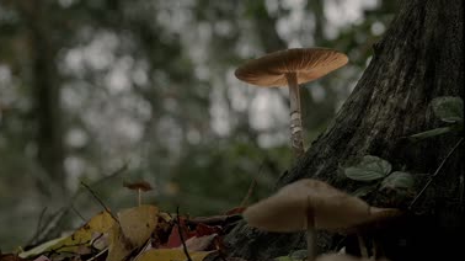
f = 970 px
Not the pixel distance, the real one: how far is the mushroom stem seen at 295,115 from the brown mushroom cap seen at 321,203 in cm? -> 21.2 centimeters
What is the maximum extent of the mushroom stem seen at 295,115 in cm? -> 5.3 centimeters
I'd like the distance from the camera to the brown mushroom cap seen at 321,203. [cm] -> 41.2 centimeters
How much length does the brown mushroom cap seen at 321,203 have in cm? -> 6.4 centimeters
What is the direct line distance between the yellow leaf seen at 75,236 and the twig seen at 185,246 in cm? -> 18.4 centimeters
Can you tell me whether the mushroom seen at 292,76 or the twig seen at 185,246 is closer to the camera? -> the twig
